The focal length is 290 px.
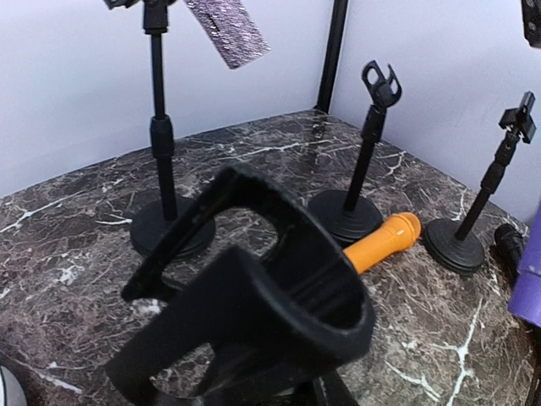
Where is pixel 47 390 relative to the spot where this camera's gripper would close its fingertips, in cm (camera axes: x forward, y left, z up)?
(7.8, 19.4, -11.1)

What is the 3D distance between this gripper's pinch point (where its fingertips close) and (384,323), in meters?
0.229

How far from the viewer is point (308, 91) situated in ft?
2.592

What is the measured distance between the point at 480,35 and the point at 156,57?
2.176 ft

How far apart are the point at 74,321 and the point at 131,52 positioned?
0.443 m

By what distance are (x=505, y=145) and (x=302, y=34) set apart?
1.903 ft

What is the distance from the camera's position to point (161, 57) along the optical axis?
8.82 inches

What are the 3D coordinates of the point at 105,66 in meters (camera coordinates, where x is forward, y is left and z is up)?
(0.417, 0.277, 0.241)

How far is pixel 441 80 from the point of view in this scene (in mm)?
562

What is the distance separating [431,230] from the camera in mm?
378

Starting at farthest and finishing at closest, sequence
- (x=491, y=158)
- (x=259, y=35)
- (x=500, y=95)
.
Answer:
1. (x=491, y=158)
2. (x=500, y=95)
3. (x=259, y=35)

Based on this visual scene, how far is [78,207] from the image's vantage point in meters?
0.367

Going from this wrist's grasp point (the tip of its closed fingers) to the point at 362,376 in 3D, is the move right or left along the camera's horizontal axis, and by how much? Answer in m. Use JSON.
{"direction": "right", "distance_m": 0.087}

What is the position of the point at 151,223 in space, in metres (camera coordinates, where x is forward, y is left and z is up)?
(0.337, 0.136, -0.024)

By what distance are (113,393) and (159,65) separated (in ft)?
0.946

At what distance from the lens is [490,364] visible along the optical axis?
220 millimetres

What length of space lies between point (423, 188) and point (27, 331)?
25.45 inches

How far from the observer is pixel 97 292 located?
26.6 cm

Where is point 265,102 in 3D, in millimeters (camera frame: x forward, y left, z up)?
(709, -4, 258)

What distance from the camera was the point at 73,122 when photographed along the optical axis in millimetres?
428

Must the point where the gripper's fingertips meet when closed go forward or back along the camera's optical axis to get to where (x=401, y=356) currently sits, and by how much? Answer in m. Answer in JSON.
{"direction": "forward", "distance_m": 0.146}

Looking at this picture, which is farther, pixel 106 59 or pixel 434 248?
pixel 106 59

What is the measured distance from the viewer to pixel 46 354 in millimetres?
196

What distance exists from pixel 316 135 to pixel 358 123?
0.234 meters

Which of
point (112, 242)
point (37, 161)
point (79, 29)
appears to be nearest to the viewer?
point (112, 242)
